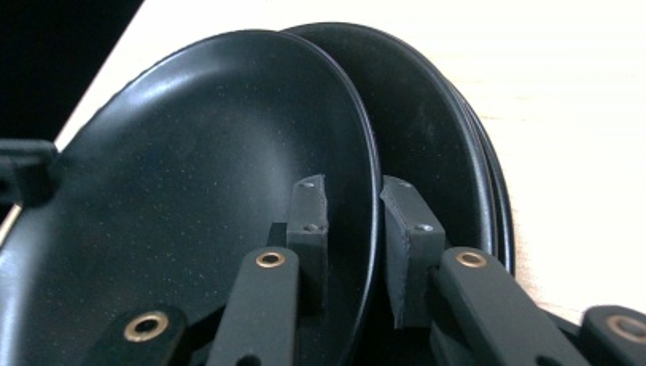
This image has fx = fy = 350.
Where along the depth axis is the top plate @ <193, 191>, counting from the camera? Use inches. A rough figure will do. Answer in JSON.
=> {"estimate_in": 7}
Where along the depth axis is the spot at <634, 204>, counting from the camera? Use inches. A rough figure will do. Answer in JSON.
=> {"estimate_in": 4}
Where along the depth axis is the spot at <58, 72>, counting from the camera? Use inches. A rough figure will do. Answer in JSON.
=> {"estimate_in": 31}
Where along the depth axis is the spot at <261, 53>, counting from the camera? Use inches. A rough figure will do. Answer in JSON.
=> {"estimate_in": 6}
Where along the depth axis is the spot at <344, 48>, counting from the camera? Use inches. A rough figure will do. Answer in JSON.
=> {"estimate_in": 5}
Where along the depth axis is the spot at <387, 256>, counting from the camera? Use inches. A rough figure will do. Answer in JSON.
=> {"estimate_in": 3}
